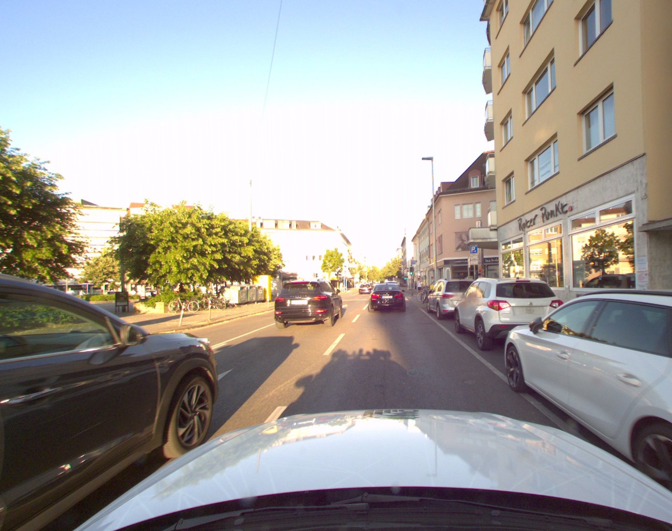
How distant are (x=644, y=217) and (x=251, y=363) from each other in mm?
9757

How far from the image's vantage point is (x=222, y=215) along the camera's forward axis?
26.3 meters

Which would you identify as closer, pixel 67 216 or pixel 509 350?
pixel 509 350

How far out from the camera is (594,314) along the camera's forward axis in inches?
108

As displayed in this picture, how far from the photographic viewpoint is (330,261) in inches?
2243

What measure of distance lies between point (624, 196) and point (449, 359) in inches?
272

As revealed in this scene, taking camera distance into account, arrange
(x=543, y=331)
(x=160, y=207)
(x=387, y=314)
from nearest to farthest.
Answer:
(x=543, y=331), (x=387, y=314), (x=160, y=207)

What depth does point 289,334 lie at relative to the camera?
10.2 meters

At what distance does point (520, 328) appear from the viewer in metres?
4.23

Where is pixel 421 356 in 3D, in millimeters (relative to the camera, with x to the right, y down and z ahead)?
(1777, 1848, 6680)

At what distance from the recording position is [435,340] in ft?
27.6

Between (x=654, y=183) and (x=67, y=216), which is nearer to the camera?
(x=654, y=183)

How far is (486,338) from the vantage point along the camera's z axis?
680 centimetres

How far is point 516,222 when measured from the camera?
15.6 m

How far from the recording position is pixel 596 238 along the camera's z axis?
16686mm

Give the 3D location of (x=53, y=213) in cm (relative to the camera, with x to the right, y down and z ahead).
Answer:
(-1159, -209, 1627)

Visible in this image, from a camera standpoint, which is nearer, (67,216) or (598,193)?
(598,193)

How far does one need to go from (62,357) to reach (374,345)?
653 centimetres

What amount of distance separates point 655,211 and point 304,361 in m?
8.99

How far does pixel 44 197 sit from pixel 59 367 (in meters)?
17.4

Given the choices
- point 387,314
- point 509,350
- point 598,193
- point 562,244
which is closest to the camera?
point 509,350

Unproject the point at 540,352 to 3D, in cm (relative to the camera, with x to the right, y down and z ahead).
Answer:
(228, 96, 344)

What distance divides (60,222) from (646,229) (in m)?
22.3
